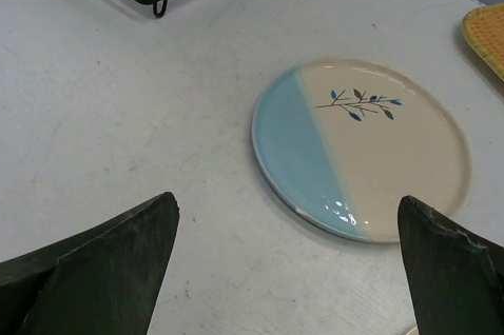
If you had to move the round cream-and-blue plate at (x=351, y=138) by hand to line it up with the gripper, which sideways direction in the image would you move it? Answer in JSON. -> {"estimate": "left"}
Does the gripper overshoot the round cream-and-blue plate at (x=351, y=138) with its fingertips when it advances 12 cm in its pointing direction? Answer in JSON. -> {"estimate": false}
